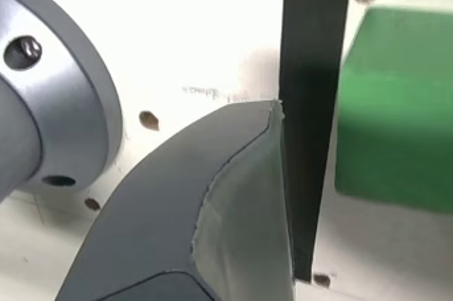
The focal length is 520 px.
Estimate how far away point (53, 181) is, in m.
0.219
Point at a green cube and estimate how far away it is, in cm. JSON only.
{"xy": [428, 107], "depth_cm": 11.6}
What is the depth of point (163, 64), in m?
0.186
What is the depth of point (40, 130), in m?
0.192
